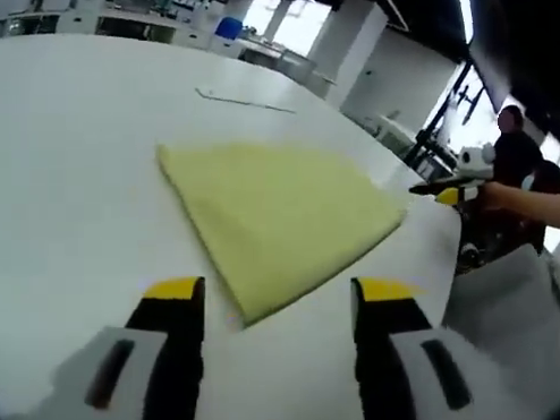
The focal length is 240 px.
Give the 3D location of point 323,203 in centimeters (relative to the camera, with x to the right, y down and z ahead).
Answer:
(6.2, -0.9, 33.8)

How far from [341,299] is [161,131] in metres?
0.31

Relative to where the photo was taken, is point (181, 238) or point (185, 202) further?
point (185, 202)

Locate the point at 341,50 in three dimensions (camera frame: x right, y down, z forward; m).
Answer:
(1.208, -2.992, 3.696)

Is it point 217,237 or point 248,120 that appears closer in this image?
point 217,237

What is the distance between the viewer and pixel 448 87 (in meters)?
3.54

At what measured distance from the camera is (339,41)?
3.67m

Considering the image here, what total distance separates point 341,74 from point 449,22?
2.47 m

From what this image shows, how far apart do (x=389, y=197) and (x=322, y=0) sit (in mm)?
6472

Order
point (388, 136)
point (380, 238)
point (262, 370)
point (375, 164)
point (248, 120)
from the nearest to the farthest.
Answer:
1. point (262, 370)
2. point (380, 238)
3. point (248, 120)
4. point (375, 164)
5. point (388, 136)

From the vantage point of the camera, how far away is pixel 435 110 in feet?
12.65

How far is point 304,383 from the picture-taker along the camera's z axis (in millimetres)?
144

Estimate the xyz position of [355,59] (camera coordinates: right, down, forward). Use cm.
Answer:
(151.5, -290.4, 384.3)

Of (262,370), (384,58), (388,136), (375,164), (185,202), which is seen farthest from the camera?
(384,58)

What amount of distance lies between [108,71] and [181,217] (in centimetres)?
43.4

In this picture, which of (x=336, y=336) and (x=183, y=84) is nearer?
(x=336, y=336)

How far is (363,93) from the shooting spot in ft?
15.73

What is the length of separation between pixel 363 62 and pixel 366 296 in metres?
5.25

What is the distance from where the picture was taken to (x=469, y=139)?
320.7cm

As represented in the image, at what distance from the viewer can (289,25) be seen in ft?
16.33

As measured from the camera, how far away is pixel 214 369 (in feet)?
0.42

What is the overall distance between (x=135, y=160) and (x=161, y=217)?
0.09 metres

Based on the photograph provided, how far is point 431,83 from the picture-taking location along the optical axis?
3.76 metres
